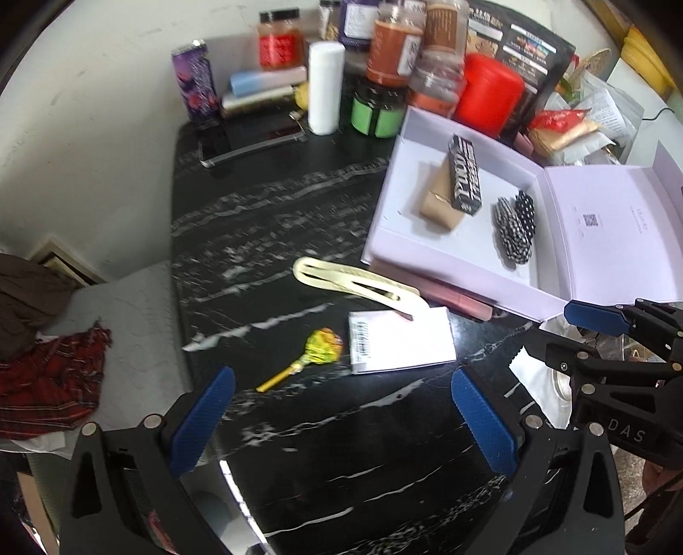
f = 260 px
A string stretched from the surface at [124, 242] to the surface at [419, 418] would measure 73.8 centimeters.
The estimated depth of the surface at [342, 370] from the camera is 21.1 centimeters.
Of the surface at [419, 418] and the surface at [541, 241], the more distant from the viewpoint is the surface at [541, 241].
Measured from the camera, the surface at [151, 412] is 40.3 centimeters away.
The distance between the lens and the surface at [364, 230] is 26.3 centimeters.
